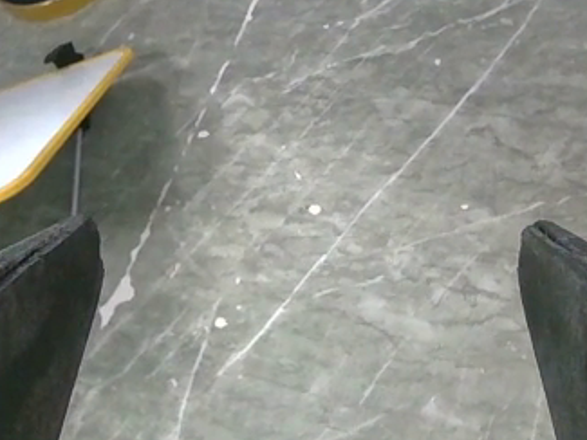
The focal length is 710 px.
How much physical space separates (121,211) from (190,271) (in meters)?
0.078

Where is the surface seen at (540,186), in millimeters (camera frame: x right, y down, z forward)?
(149, -20, 419)

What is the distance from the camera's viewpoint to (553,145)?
424mm

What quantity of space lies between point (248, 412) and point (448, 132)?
21.3 cm

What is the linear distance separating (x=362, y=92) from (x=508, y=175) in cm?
11.9

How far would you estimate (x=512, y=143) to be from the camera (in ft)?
1.424

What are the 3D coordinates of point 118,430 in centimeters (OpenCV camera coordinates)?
(-10.9, 13.1, 46.7)

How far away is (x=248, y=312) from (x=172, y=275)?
0.211 ft

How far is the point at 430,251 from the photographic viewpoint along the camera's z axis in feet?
1.412

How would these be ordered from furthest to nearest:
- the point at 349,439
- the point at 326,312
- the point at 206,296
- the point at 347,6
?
the point at 347,6, the point at 206,296, the point at 326,312, the point at 349,439

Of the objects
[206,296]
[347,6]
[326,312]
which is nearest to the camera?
[326,312]

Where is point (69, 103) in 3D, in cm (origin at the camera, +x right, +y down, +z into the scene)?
(-14.7, -7.7, 46.9)

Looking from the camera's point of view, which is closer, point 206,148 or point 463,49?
point 463,49

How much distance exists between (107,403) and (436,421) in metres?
0.212

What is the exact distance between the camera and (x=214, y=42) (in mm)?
549

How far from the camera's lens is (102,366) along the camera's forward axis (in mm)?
487

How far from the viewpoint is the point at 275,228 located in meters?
0.474

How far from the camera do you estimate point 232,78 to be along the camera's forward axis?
1.741 ft

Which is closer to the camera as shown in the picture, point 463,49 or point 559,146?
point 559,146

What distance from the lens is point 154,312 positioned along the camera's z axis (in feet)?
1.595

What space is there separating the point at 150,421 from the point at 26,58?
0.341m

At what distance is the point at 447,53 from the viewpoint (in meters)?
0.472

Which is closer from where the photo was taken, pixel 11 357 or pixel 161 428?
pixel 11 357
